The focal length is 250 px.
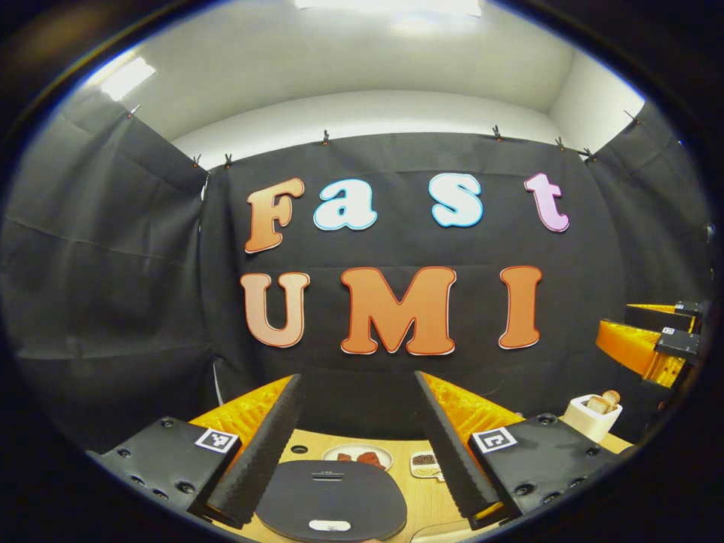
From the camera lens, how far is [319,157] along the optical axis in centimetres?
96.5

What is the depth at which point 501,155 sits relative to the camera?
0.748 metres

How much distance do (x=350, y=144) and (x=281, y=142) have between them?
0.443 m

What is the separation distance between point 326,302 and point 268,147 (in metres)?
1.022

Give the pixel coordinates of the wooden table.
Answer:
[426,501]

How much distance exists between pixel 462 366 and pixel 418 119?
1.336m

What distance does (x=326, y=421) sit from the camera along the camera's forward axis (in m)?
0.738

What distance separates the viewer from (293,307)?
33.47 inches

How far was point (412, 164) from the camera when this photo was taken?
2.742 ft

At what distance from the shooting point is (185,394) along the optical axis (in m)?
0.692

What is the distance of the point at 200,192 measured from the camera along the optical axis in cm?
100.5

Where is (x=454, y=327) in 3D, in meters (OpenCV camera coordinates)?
(0.287, 0.196, 0.687)

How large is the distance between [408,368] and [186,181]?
52.94 inches

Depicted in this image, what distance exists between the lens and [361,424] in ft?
2.311

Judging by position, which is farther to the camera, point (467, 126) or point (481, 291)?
point (467, 126)

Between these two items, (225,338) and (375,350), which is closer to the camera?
(375,350)

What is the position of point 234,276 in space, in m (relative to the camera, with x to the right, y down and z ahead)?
(-0.584, 0.024, 0.990)

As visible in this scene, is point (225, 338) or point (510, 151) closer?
point (510, 151)
